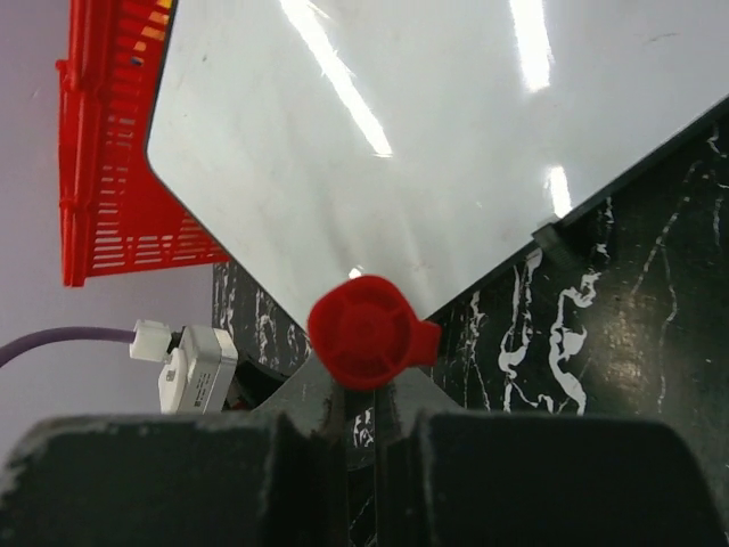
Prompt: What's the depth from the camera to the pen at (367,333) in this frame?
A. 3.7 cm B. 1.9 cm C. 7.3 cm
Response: C

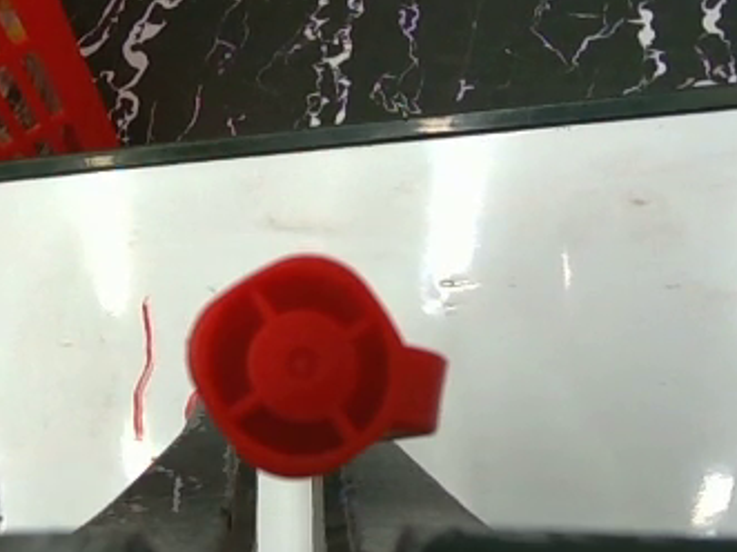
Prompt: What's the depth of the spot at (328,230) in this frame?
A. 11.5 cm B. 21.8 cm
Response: B

